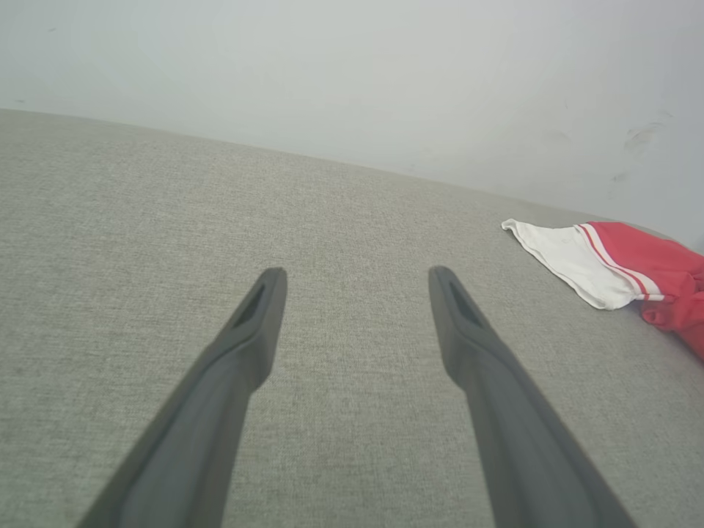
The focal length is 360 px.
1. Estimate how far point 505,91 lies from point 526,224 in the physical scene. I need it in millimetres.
Somewhere around 341 mm.
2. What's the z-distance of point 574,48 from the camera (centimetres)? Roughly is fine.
I'd estimate 58 cm.
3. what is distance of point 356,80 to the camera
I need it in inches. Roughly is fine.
Around 23 in.
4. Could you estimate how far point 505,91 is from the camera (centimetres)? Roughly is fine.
Its depth is about 61 cm.
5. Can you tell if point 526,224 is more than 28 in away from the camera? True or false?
False
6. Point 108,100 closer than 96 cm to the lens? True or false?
True
